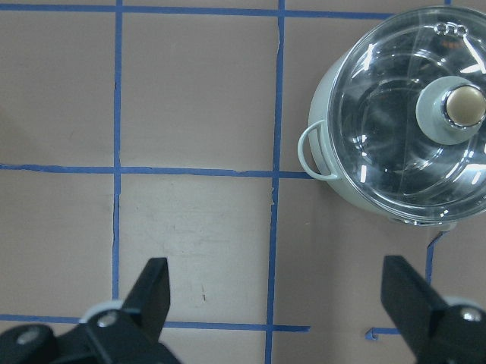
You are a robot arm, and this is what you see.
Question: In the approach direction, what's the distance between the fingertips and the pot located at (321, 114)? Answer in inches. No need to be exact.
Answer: Estimated 11 in.

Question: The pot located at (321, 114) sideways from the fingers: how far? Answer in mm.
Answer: Best guess: 67 mm to the right.

